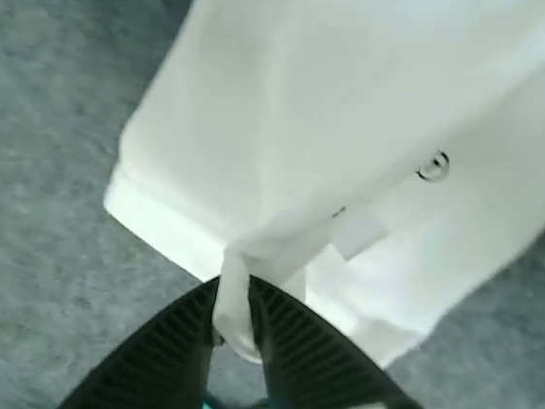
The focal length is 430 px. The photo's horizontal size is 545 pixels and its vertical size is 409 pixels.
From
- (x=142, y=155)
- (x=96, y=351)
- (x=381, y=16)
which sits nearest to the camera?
(x=381, y=16)

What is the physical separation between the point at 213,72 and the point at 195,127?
22mm

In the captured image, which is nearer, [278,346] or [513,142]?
[278,346]

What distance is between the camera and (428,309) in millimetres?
180

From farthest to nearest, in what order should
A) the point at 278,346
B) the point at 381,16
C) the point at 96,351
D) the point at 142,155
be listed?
1. the point at 96,351
2. the point at 142,155
3. the point at 381,16
4. the point at 278,346

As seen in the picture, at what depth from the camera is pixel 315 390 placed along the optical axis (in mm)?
86

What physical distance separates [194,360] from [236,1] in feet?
0.41

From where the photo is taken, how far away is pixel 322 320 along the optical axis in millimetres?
106

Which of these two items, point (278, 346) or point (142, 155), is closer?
point (278, 346)

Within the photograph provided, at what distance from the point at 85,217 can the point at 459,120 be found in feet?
0.51

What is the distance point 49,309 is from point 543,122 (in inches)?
8.69

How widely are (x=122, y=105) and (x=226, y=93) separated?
4.4 centimetres

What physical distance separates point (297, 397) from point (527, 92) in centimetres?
13.0

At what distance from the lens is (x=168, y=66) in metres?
0.17

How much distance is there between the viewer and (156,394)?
0.09 m

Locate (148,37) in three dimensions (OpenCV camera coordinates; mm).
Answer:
(-47, -64, 167)

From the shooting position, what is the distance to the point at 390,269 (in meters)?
0.17

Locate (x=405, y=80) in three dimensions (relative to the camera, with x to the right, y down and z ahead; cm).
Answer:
(4.7, -4.4, 15.6)

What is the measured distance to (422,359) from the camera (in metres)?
0.20

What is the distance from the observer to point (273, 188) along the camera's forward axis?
170 millimetres

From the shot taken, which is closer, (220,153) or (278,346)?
(278,346)

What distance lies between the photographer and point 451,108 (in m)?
0.15

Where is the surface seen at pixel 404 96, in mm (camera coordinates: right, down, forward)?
(47, -38, 157)
